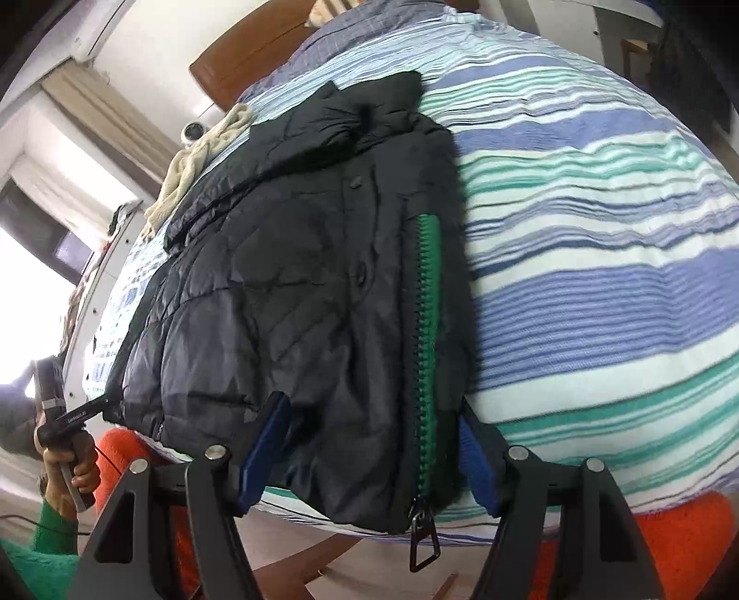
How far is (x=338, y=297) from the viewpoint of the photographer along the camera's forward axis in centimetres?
15.6

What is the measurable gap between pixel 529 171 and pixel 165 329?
0.35 metres

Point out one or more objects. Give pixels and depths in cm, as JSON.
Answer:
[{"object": "green zipper", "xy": [427, 323], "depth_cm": 11.7}]

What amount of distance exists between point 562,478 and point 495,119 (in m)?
0.30

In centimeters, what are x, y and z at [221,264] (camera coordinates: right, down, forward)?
(-12.5, -4.6, 22.1)

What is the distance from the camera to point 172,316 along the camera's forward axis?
9.25 inches

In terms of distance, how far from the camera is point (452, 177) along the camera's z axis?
186mm

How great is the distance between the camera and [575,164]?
151mm

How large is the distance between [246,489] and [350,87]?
0.55 m

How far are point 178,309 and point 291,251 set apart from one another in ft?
0.45

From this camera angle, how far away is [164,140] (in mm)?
1614

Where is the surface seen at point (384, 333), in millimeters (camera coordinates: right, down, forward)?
(8, 7, 125)

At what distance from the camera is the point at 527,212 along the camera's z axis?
0.15 meters

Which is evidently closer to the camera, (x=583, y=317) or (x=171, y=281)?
(x=583, y=317)

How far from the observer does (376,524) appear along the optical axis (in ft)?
0.29

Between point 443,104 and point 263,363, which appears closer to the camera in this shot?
point 263,363

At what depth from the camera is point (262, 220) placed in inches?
9.05

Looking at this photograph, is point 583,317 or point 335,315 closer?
point 583,317
